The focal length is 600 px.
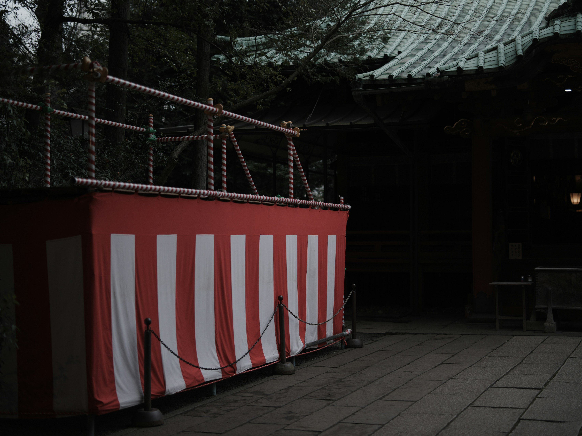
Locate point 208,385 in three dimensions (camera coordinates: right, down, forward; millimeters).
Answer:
(-841, 1708, 6158)

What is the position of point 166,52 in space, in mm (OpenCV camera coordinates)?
(-2364, -3163, 11545)

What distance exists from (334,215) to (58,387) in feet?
15.5

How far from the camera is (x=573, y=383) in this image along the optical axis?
235 inches

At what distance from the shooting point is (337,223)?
867cm

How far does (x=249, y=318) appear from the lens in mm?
6566

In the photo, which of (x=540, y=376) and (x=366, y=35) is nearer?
(x=540, y=376)

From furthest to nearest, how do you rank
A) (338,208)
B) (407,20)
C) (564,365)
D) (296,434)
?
(407,20)
(338,208)
(564,365)
(296,434)

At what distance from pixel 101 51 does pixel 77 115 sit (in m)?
9.34

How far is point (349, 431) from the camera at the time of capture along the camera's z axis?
4630mm

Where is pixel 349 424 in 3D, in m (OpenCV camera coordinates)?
(0.47, 1.65, 4.83)

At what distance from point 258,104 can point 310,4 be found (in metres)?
2.19

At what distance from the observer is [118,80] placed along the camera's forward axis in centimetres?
481

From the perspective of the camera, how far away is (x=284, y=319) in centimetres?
721

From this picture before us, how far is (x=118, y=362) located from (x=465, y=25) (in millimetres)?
11154

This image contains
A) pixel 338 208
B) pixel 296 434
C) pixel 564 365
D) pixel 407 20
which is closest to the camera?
pixel 296 434

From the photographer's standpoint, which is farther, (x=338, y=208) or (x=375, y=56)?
(x=375, y=56)

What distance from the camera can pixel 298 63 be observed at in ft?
37.8

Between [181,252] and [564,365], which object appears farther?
[564,365]

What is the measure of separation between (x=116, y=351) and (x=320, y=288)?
3.73 m

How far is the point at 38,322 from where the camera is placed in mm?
4855

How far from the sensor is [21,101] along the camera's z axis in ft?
24.9

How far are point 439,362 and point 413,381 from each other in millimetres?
1146
